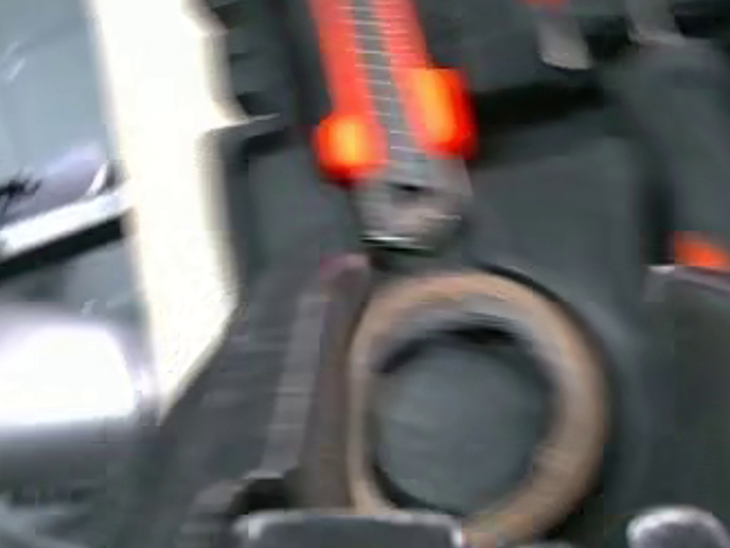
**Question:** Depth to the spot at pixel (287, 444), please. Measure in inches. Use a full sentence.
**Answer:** Looking through the camera, the spot at pixel (287, 444) is about 3.0 in away.

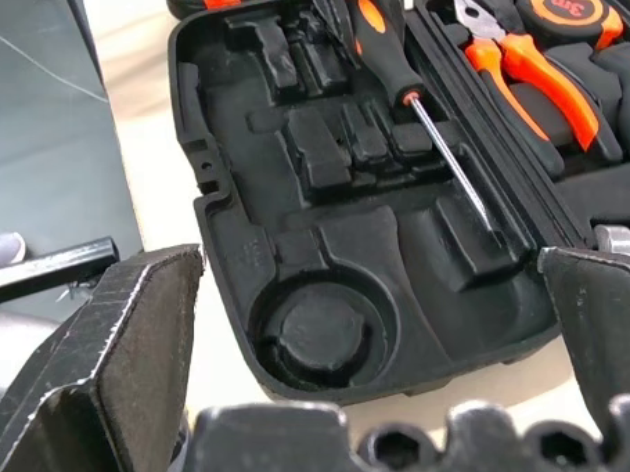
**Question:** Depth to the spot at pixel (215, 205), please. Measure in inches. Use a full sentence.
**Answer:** Looking through the camera, the spot at pixel (215, 205) is about 9.7 in away.

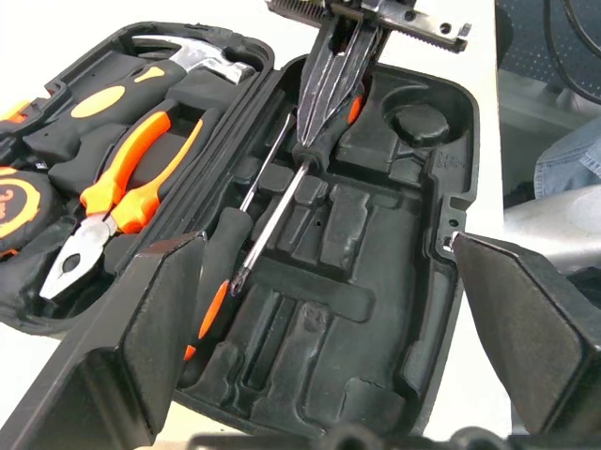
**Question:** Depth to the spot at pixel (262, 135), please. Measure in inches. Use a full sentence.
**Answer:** Looking through the camera, the spot at pixel (262, 135) is about 9.5 in away.

